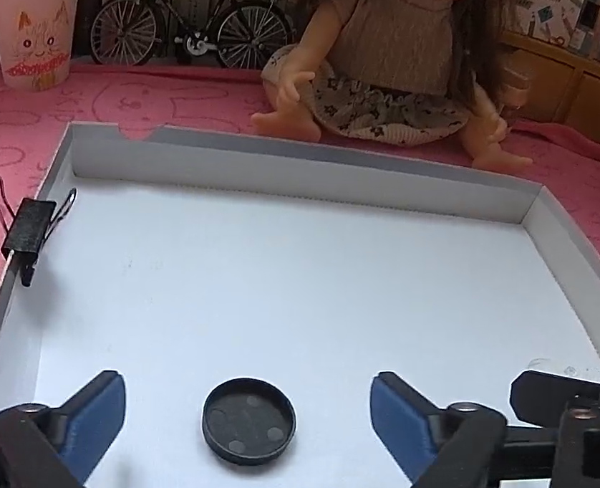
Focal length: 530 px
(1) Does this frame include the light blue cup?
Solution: No
(2) Locate the seated doll and estimate the distance from the camera (metres).
Solution: <398, 16>, 0.37 metres
(3) If I'm looking through this camera, how far away is the black binder clip (metres)? A rough figure will do. Tell me briefly.
Solution: The camera is 0.19 metres from the black binder clip.
